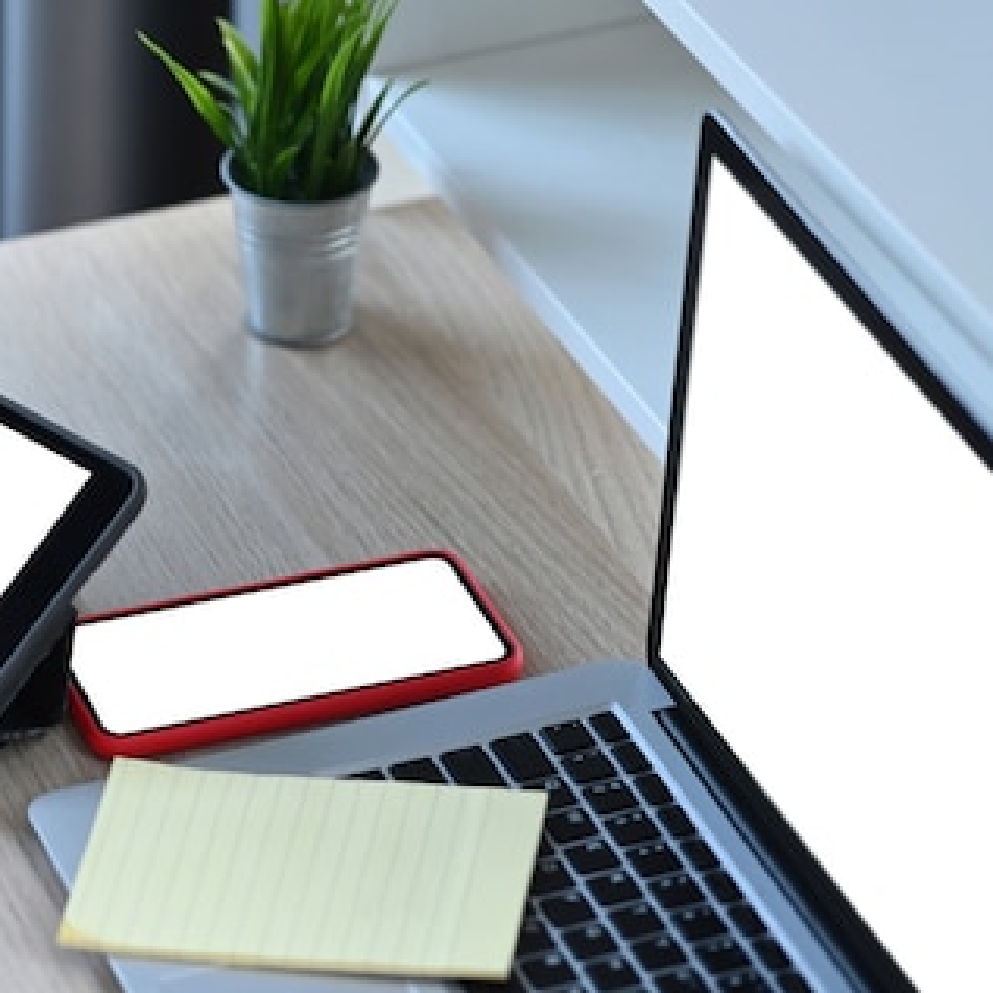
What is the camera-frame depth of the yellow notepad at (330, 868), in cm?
164.7
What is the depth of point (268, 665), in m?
1.740
